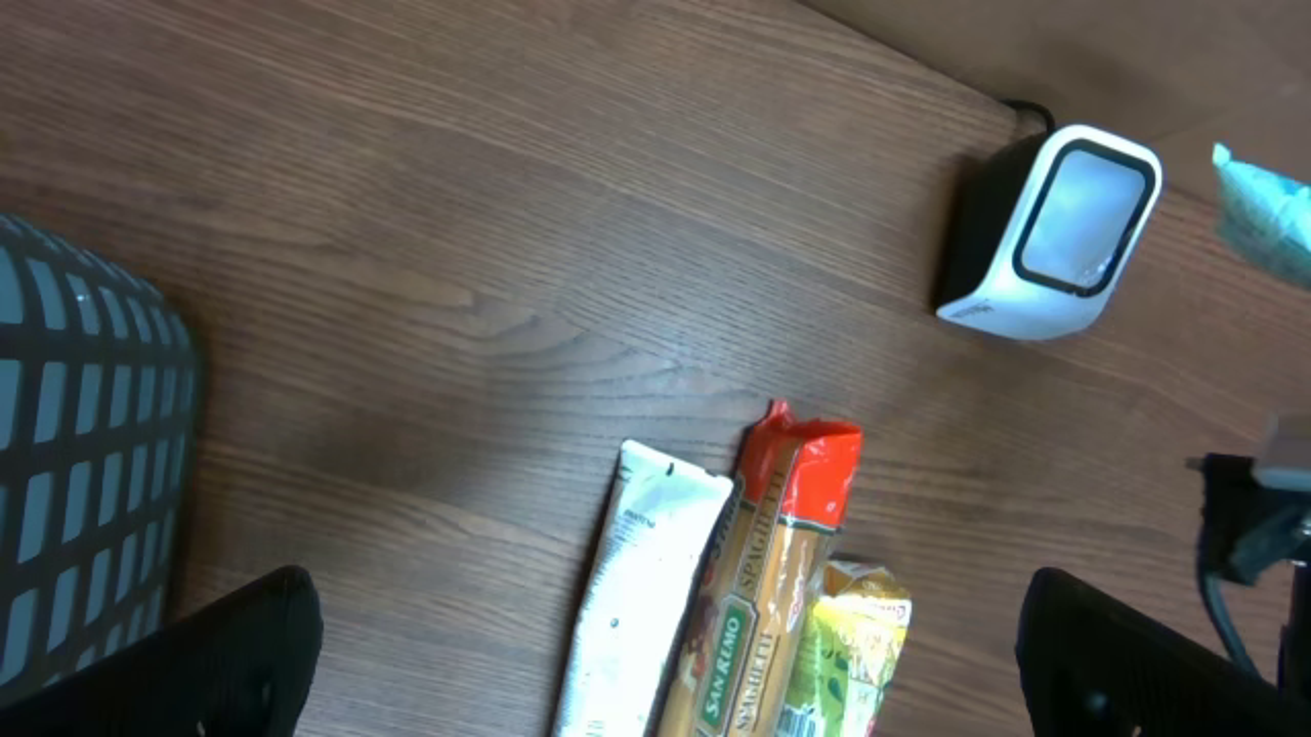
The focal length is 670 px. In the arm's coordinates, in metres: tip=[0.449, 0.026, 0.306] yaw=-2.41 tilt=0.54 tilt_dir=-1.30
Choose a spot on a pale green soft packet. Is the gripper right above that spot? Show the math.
Pale green soft packet: pixel (1262, 226)
Spot straight below the gripper: (524, 436)
Error right in the picture ≈ 0.297 m
Error up in the picture ≈ 0.102 m
Picture right, in the arm's axes = (cos(yaw), sin(yaw)) = (cos(-2.41), sin(-2.41)) = (-0.744, -0.668)
Picture up, in the arm's axes = (-sin(yaw), cos(yaw)) = (0.668, -0.744)
Move = error right × picture right + error up × picture up = 0.297 × (-0.744, -0.668) + 0.102 × (0.668, -0.744) = (-0.153, -0.274) m
New position = tip + move = (0.449, 0.026) + (-0.153, -0.274) = (0.296, -0.248) m
Length of the move = √((-0.153)² + (-0.274)²) = 0.314 m
Lined up (within 0.02 m)? 0.314 ≥ 0.02, so no
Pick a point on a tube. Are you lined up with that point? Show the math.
Tube: pixel (666, 494)
Spot straight below the gripper: (524, 436)
Error right in the picture ≈ 0.077 m
Error up in the picture ≈ -0.031 m
Picture right, in the arm's axes = (cos(yaw), sin(yaw)) = (cos(-2.41), sin(-2.41)) = (-0.744, -0.668)
Picture up, in the arm's axes = (-sin(yaw), cos(yaw)) = (0.668, -0.744)
Move = error right × picture right + error up × picture up = 0.077 × (-0.744, -0.668) + (-0.031) × (0.668, -0.744) = (-0.078, -0.028) m
New position = tip + move = (0.449, 0.026) + (-0.078, -0.028) = (0.371, -0.002) m
Length of the move = √((-0.078)² + (-0.028)²) = 0.083 m
Lined up (within 0.02 m)? 0.083 ≥ 0.02, so no
